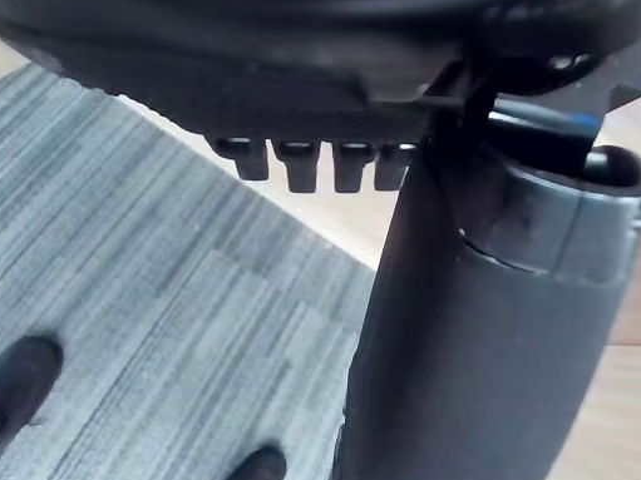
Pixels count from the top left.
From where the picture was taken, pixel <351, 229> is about 64 cm away.
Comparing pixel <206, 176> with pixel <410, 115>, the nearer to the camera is pixel <410, 115>.
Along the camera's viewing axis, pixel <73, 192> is 56 cm out.
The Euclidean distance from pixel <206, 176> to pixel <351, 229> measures 25 cm.
